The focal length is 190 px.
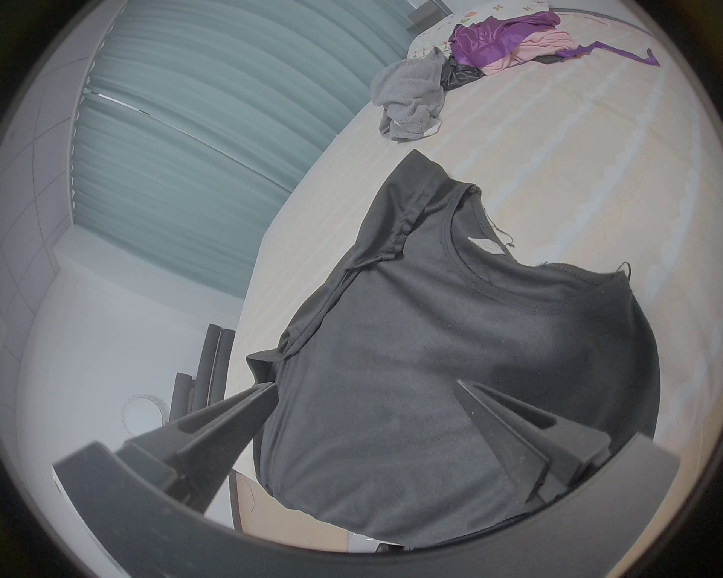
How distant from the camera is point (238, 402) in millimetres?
64

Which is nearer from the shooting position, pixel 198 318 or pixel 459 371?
pixel 459 371

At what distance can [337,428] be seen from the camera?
19.5cm

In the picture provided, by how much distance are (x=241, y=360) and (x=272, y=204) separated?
1357 mm

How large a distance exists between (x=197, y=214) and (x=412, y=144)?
1942 mm

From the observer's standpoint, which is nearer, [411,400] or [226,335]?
[411,400]

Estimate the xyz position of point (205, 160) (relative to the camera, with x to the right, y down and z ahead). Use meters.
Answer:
(-1.192, -0.986, 1.072)

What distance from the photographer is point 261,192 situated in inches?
54.91

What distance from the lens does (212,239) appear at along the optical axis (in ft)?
5.256

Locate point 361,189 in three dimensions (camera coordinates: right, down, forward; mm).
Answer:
(1, -209, 382)

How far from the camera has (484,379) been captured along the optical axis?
0.117 meters

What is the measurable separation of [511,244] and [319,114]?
1535 mm

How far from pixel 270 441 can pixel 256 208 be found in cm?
172.6

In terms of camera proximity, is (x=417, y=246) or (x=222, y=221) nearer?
(x=417, y=246)

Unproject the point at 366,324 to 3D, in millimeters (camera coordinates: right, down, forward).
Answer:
(6, 42, 229)

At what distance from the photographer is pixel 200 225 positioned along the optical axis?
1.460 meters

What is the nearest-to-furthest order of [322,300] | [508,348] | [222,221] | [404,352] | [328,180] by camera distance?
[508,348], [404,352], [322,300], [328,180], [222,221]

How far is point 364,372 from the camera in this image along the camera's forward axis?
20.3 cm

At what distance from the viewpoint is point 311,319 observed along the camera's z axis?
0.311m

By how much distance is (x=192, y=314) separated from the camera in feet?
5.893

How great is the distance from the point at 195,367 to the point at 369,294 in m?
2.570

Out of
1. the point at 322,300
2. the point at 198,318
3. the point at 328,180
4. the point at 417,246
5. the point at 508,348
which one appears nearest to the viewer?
the point at 508,348

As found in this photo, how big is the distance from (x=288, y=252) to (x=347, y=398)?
520 mm
